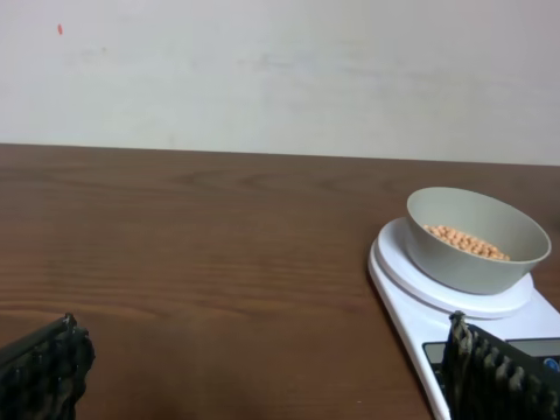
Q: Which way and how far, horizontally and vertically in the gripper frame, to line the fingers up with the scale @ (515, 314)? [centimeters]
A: Right 20.9 centimeters and down 14.9 centimeters.
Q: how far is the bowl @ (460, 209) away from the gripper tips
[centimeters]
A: Around 35.0 centimeters.
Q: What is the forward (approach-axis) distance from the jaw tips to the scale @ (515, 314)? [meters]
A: Around 0.179 meters.
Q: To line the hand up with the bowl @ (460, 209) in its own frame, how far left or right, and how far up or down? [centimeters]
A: Right 19.3 centimeters and down 9.6 centimeters.
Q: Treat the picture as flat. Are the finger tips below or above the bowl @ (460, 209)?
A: Below.
